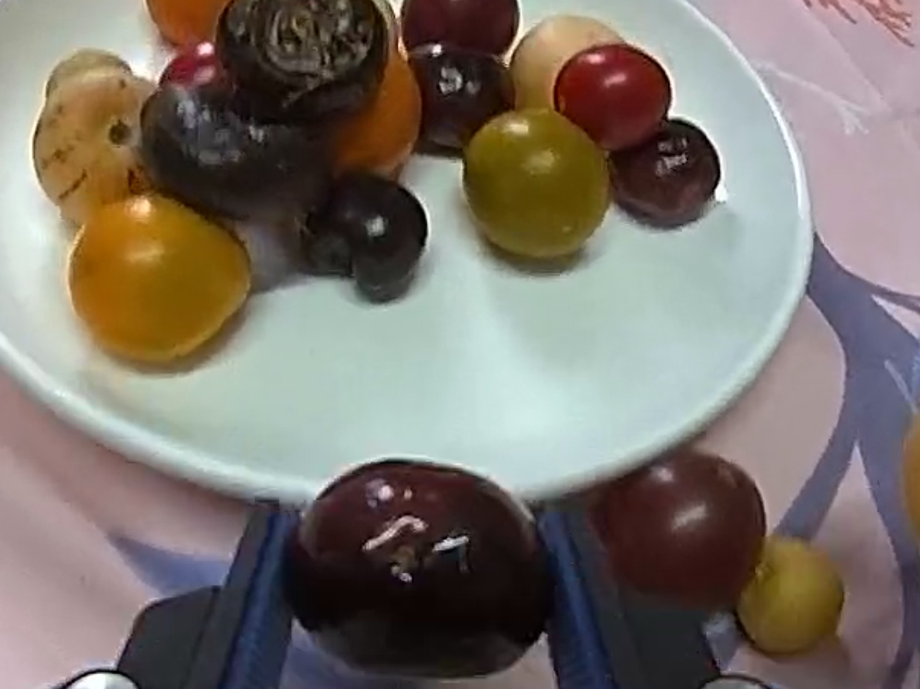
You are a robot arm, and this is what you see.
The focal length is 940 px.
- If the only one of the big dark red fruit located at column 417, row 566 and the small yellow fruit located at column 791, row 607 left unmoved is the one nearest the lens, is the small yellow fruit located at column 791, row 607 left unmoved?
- no
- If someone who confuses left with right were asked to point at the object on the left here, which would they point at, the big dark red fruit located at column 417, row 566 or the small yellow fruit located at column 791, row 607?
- the small yellow fruit
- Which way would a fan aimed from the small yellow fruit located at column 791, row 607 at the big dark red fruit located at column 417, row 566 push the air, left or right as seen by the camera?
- left
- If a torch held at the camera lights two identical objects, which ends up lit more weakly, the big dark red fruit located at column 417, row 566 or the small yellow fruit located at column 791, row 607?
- the small yellow fruit
